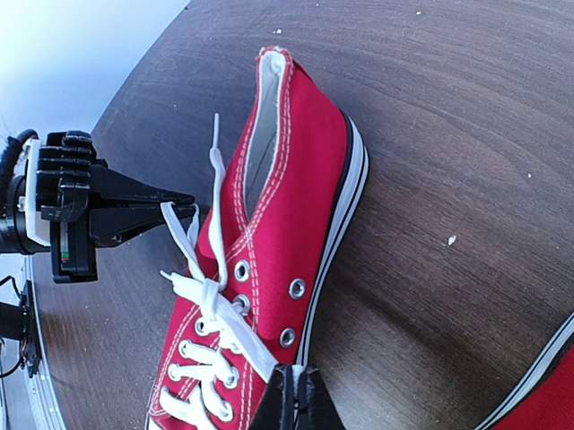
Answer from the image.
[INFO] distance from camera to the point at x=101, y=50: 44.6 centimetres.
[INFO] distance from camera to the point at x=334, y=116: 14.3 centimetres.
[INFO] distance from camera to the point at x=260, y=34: 28.3 centimetres.
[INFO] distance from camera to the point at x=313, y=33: 24.0 centimetres.
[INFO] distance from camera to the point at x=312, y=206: 12.9 centimetres.
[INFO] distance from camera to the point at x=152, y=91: 37.2 centimetres.
